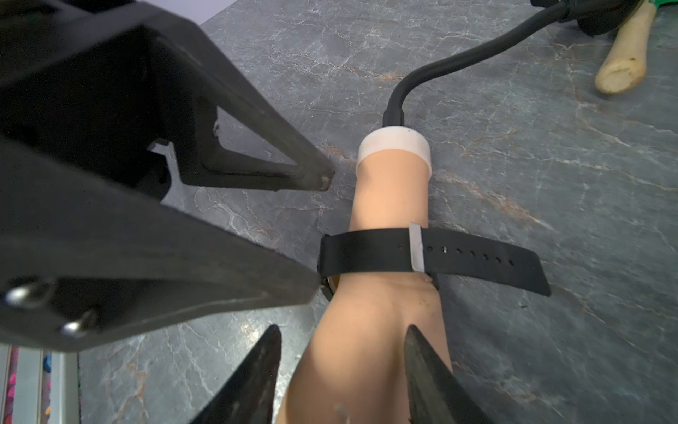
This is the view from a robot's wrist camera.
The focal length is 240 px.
(1) For alignment with the strap, what lateral step should the arm take?
Solution: Right: 1.1 centimeters
(2) What's the approach-axis offset to the strap from the fingertips?
Solution: 2.1 centimeters
(3) Which way, up or down in the wrist camera picture, should the jaws move so they point straight at the strap?
Solution: Up
